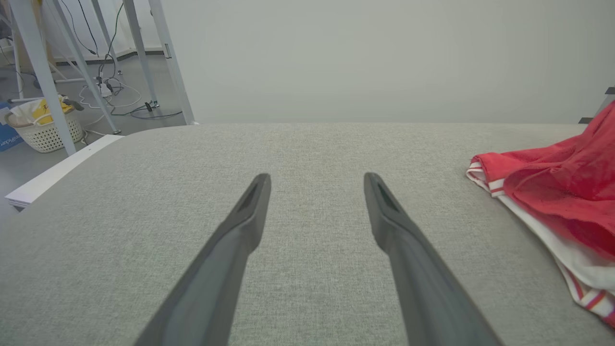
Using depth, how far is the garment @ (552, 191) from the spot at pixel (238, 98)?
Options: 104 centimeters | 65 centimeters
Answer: 65 centimeters
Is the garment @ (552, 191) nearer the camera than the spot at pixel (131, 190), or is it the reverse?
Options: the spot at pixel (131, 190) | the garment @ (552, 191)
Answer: the garment @ (552, 191)
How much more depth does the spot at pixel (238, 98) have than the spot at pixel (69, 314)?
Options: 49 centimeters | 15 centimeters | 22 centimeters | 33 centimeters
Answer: 49 centimeters
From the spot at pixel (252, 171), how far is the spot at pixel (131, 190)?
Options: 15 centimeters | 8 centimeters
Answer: 15 centimeters
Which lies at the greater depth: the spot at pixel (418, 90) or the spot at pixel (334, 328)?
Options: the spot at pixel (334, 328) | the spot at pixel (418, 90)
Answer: the spot at pixel (418, 90)
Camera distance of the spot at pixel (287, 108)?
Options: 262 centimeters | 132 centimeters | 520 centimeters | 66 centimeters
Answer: 66 centimeters
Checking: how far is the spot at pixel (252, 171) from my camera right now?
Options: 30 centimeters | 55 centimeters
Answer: 30 centimeters
